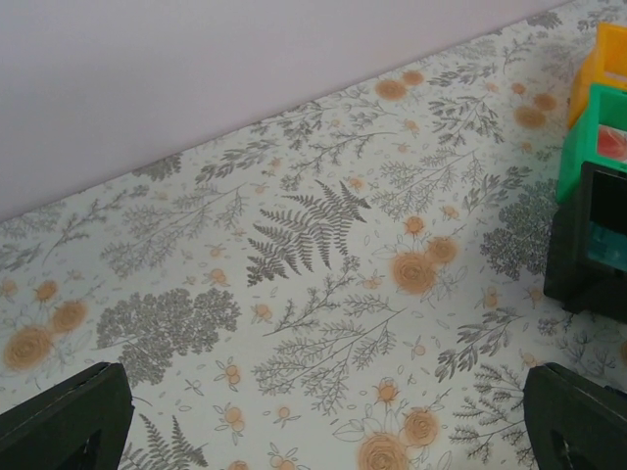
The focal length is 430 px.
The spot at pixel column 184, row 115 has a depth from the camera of 0.472 m.
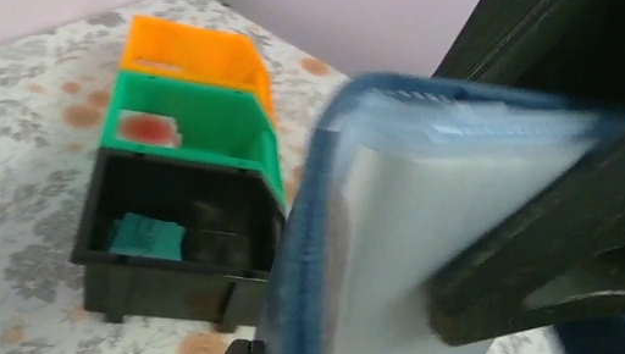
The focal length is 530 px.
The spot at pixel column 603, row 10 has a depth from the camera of 0.125 m.
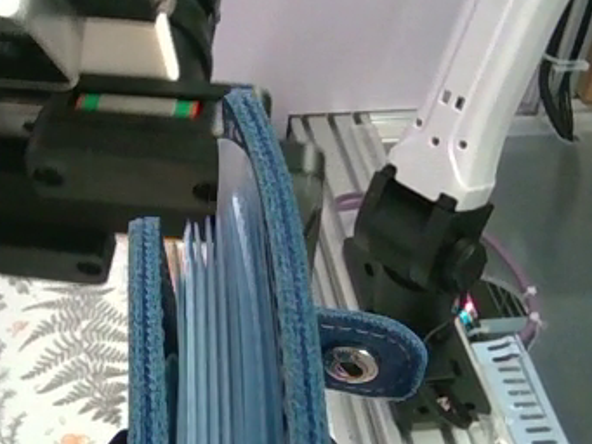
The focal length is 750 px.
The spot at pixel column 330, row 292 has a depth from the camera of 0.656 m.
